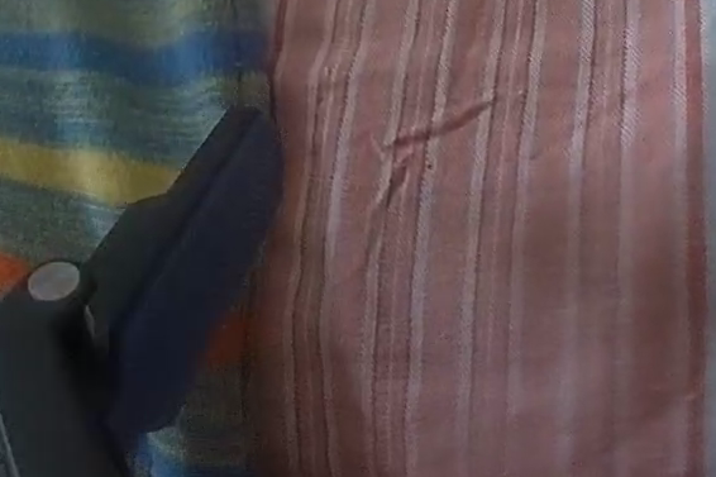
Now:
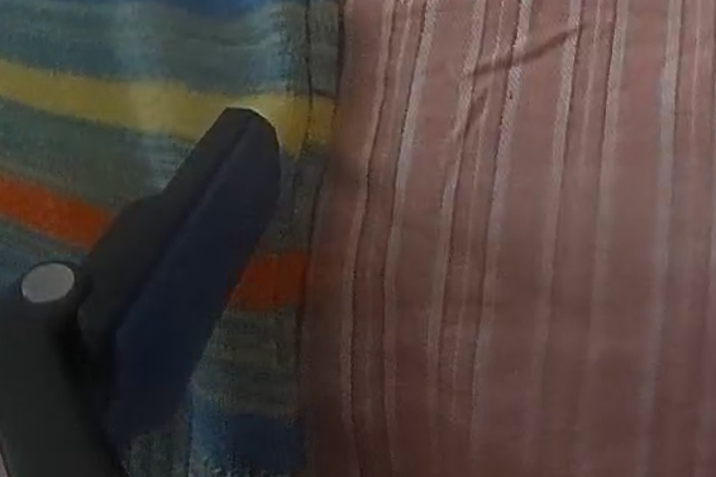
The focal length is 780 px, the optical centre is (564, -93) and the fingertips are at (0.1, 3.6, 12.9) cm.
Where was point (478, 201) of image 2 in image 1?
[402, 266]
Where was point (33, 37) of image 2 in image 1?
out of view
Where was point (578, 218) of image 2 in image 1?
[495, 280]
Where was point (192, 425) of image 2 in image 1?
[152, 475]
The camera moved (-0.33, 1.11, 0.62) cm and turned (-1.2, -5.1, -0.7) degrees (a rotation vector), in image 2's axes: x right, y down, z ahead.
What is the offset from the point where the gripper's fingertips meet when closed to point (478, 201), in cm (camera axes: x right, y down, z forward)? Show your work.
Match in image 1: (402, 266)
Lens distortion: too large to triangulate
Depth ≈ 11.8 cm
Right of the camera ≈ -1.4 cm
Down from the camera ≈ 4.7 cm
From the fingertips = (right, down, depth) - fingertips = (-1.4, 4.7, 11.8) - (0.1, 3.6, 12.9) = (-1.5, 1.1, -1.1) cm
Between the fingers? yes
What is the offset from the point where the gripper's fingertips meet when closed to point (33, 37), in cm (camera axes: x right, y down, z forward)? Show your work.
Match in image 1: out of view, so can't triangulate
Depth ≈ 14.7 cm
Right of the camera ≈ -12.2 cm
Down from the camera ≈ 3.0 cm
From the fingertips = (right, down, depth) - fingertips = (-12.2, 3.0, 14.7) - (0.1, 3.6, 12.9) = (-12.3, -0.6, 1.8) cm
Between the fingers? no
